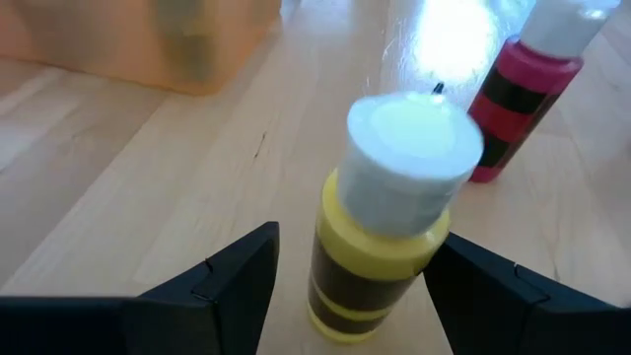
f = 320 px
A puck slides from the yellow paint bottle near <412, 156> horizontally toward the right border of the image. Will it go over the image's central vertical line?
no
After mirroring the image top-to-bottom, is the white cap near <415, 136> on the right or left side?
right
